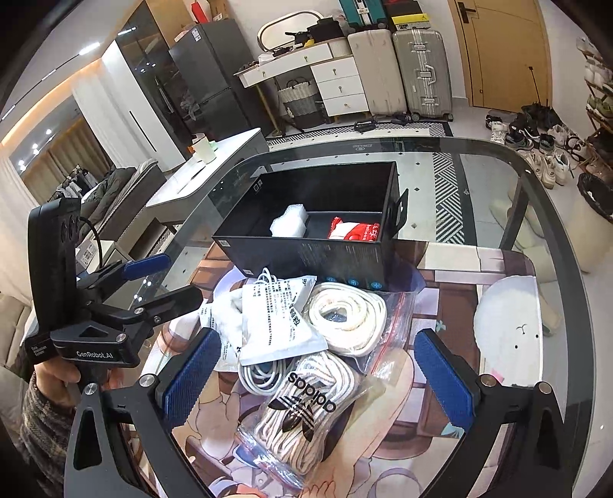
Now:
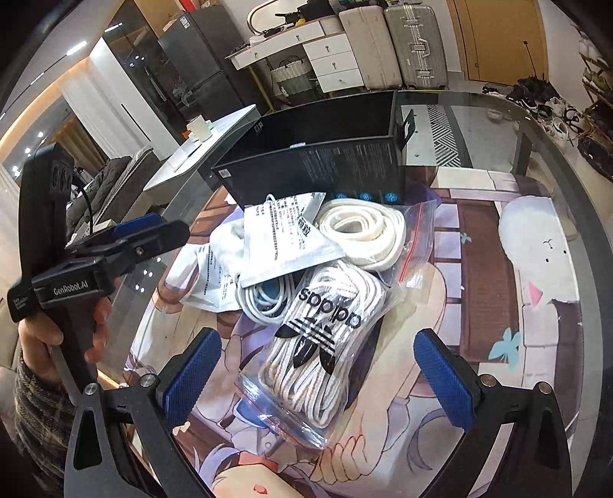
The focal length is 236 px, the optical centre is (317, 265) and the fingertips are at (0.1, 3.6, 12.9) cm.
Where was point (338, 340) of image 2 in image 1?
[316, 419]
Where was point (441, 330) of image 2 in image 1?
[404, 409]
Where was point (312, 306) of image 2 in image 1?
[298, 388]
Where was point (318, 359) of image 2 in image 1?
[301, 428]
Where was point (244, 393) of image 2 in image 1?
[242, 441]
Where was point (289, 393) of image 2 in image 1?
[278, 448]
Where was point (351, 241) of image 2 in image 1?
[335, 330]
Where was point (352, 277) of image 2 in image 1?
[331, 370]
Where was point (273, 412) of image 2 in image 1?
[265, 459]
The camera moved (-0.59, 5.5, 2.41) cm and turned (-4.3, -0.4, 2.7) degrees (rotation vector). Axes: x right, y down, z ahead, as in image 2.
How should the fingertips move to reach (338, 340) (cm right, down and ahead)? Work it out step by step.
Match in image 1: (316, 419)
Lens distortion: too large to triangulate
Estimated depth ≈ 12.0 cm
Right of the camera ≈ 1.1 cm
Down from the camera ≈ 4.0 cm
From the fingertips = (right, down, depth) - fingertips = (1.1, 4.0, 12.0) - (0.1, 3.6, 12.9) = (1.0, 0.4, -0.9) cm
Between the fingers? yes
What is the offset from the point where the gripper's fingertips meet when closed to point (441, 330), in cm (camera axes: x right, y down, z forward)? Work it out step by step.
Match in image 1: (404, 409)
Lens distortion: too large to triangulate
Estimated depth ≈ 13.0 cm
Right of the camera ≈ 7.8 cm
Down from the camera ≈ 4.1 cm
From the fingertips = (right, down, depth) - fingertips = (7.8, 4.1, 13.0) - (0.1, 3.6, 12.9) = (7.7, 0.5, 0.1) cm
Between the fingers? no
